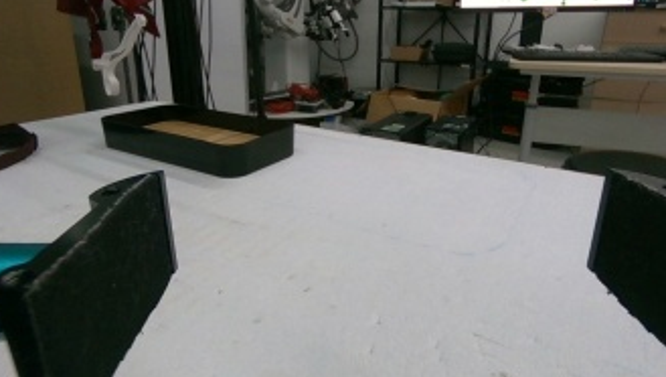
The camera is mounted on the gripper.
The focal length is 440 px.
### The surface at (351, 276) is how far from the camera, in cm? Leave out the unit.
24.4

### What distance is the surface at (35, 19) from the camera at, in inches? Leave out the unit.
58.2

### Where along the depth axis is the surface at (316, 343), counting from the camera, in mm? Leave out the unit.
195

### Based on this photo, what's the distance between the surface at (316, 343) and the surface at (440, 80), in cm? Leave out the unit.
317.2

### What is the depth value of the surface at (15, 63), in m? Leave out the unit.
1.449

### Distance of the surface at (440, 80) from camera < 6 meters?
yes

